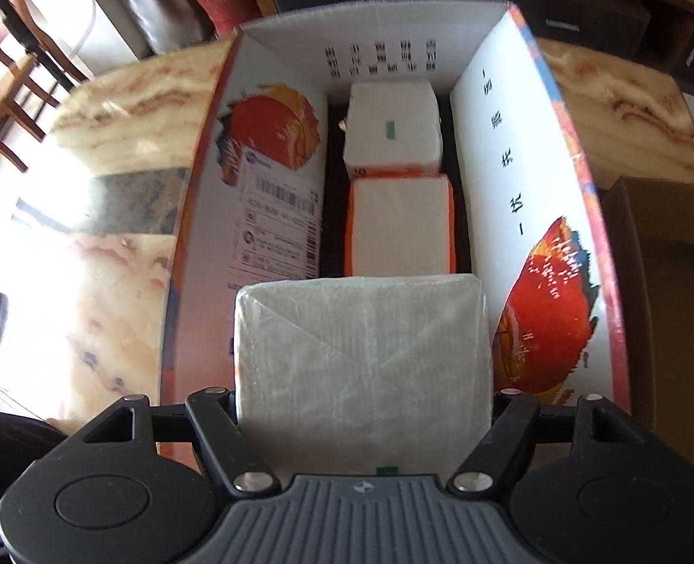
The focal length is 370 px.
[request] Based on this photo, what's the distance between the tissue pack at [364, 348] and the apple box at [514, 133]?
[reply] Roughly 17.8 centimeters.
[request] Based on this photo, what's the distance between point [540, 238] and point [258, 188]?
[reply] Roughly 15.9 centimeters.
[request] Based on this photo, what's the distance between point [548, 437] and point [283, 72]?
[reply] Roughly 27.5 centimeters.
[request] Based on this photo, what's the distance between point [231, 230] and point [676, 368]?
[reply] Roughly 43.9 centimeters.
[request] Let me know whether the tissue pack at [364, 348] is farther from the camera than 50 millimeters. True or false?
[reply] True.
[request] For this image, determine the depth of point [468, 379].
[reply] Roughly 9.0 centimeters.
